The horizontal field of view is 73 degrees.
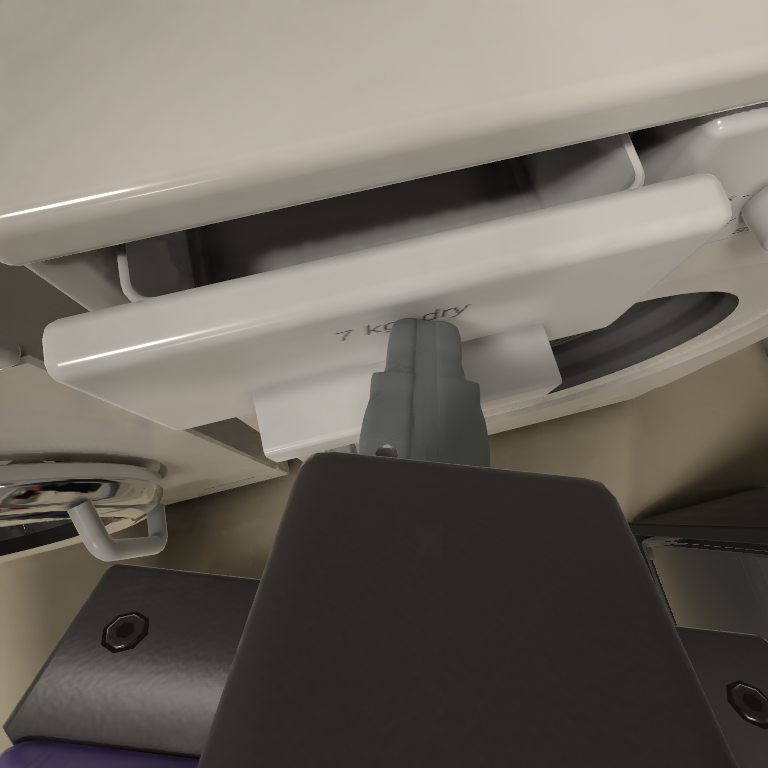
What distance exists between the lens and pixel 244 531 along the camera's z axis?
92.6 centimetres

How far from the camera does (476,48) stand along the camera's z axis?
5.52 inches

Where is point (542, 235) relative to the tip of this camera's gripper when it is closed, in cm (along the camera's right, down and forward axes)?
(3.5, -3.1, -1.4)

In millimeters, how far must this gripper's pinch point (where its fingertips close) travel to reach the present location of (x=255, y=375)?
62

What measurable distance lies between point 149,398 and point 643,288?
188 millimetres

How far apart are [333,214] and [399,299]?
118 millimetres

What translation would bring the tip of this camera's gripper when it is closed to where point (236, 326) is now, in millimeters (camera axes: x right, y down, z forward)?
(-55, -3, -20)

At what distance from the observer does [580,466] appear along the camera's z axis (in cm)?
95.4

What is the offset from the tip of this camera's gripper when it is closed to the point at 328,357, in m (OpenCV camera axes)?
(-0.033, 0.004, 0.017)

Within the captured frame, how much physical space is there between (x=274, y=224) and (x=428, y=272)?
127mm

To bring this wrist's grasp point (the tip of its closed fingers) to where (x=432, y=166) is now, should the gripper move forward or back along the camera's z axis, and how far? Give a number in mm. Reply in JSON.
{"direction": "back", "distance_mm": 21}

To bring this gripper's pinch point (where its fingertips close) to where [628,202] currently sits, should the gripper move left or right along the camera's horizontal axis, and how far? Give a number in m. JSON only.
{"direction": "right", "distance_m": 0.062}

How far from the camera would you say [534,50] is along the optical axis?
0.140m

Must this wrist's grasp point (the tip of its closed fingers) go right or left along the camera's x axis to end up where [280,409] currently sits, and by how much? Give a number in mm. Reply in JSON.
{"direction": "left", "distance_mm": 53}

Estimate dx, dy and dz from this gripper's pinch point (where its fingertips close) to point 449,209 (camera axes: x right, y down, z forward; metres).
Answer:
(0.019, -0.072, 0.083)

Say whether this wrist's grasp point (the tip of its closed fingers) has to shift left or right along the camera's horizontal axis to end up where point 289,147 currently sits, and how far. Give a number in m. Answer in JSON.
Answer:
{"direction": "left", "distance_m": 0.037}

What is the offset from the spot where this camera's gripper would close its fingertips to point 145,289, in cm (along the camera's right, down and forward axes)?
(-9.3, -1.8, 0.5)

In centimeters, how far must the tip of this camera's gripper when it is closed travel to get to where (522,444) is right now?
84.3

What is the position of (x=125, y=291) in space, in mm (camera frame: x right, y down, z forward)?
(-80, -29, 160)

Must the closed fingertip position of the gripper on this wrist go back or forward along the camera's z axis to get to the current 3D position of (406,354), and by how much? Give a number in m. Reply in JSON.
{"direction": "back", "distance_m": 0.027}
